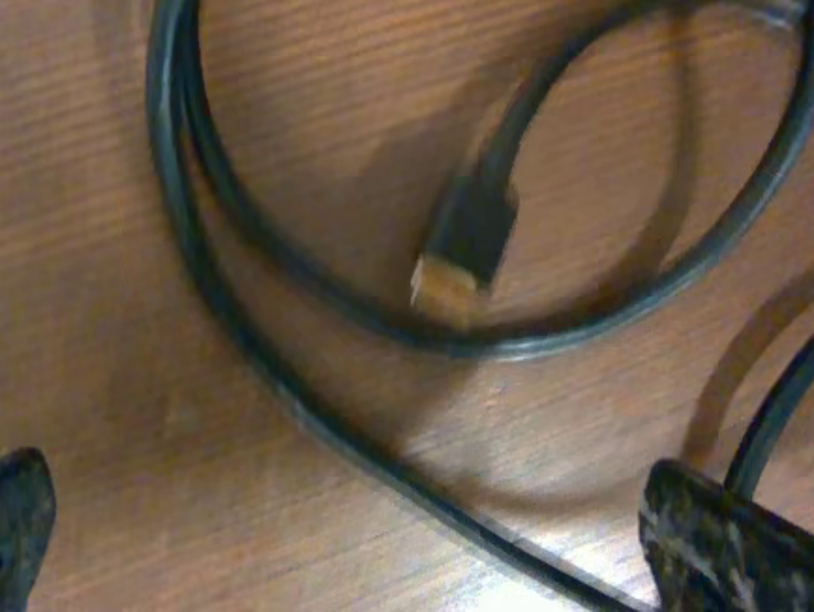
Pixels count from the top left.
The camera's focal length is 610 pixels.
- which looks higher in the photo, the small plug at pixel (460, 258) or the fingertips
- the small plug at pixel (460, 258)
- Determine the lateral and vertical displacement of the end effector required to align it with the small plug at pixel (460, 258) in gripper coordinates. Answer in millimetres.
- 22 mm right; 22 mm up
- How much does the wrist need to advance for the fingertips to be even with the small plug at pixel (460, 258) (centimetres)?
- 4 cm
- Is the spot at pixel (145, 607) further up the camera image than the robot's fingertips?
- no
